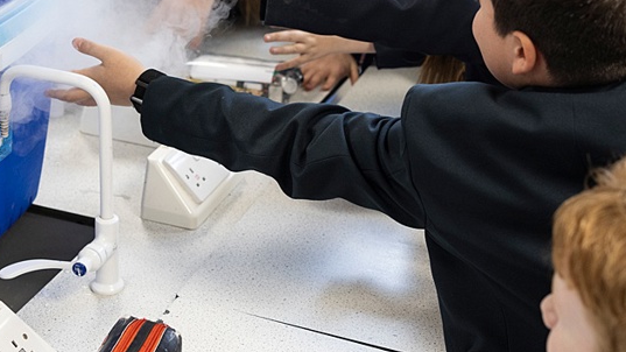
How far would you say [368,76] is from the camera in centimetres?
208

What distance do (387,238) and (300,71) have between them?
54 cm

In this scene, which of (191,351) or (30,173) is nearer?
(191,351)

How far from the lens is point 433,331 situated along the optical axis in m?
1.34

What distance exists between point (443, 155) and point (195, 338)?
0.39 m

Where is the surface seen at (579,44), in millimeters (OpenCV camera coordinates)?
(271, -134, 1075)

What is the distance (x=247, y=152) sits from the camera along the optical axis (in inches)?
49.7

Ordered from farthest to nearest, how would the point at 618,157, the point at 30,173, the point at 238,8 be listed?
the point at 238,8 > the point at 30,173 > the point at 618,157

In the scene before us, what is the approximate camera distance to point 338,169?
1209mm

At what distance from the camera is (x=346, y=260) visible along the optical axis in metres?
1.48

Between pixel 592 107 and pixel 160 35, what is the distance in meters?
0.94

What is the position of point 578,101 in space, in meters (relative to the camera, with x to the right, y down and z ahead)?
(0.27, -0.08, 1.08)

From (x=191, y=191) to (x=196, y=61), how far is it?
17.1 inches

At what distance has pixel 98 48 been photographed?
1379mm

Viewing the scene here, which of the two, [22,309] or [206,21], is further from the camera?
[206,21]

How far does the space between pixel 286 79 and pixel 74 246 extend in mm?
586

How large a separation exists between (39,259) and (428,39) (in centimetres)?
64

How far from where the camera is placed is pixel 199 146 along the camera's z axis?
1295mm

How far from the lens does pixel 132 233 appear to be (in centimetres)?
152

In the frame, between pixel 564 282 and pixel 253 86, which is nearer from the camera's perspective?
pixel 564 282

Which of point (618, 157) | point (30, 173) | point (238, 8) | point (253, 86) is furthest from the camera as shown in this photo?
point (238, 8)

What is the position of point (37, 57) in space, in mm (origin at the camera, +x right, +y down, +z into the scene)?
(-372, -160, 1402)

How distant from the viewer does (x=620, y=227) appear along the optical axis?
76cm
